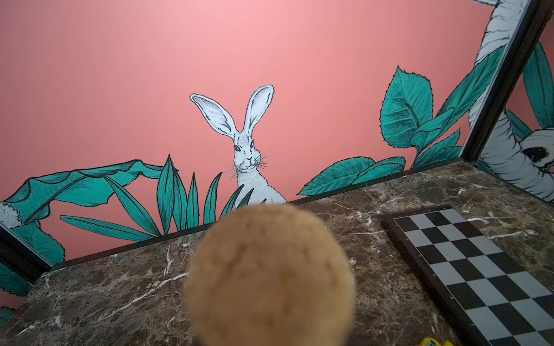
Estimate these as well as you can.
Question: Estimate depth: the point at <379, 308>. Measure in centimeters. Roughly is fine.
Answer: 30 cm

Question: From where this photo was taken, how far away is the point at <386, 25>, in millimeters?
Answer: 391 mm

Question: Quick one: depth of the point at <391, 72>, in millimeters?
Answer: 441 mm

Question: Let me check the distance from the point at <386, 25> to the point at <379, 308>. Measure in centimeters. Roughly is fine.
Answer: 49 cm

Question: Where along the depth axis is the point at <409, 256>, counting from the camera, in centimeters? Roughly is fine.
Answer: 35 cm

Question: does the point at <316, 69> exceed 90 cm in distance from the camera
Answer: No

